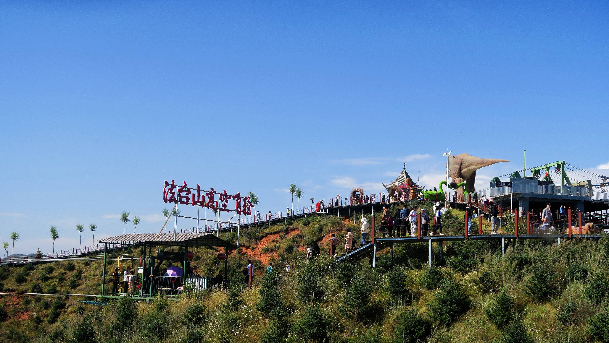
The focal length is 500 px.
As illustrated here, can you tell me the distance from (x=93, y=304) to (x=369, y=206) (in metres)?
24.5

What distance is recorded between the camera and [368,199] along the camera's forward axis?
47.3 meters

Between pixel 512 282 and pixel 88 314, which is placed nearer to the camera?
pixel 512 282

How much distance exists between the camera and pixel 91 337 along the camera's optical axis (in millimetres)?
19078

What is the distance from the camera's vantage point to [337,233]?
41.5 m

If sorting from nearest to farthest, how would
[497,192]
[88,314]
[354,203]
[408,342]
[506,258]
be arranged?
[408,342] < [506,258] < [88,314] < [497,192] < [354,203]

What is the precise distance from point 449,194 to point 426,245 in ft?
58.6

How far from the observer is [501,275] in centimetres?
1795

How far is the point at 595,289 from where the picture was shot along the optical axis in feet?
49.6

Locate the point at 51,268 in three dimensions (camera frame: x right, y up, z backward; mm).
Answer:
(-26837, -10273, -53250)

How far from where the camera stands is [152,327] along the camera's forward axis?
1847cm

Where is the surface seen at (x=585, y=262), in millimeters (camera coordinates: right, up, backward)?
(9724, -3159, -17375)

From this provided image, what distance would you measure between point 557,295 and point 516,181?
2057 centimetres

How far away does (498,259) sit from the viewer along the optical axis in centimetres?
1897

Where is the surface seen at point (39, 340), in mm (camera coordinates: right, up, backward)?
(-11147, -7122, -21109)

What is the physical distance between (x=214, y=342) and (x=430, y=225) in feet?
49.9

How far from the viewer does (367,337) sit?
1559 cm

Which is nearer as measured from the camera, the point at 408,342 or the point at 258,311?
the point at 408,342

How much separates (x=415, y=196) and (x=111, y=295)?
27.2 meters

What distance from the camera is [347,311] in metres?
18.0

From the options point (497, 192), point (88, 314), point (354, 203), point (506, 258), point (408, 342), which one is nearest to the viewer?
point (408, 342)

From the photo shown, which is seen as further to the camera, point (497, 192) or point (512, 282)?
point (497, 192)

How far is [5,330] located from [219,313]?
31.2 m
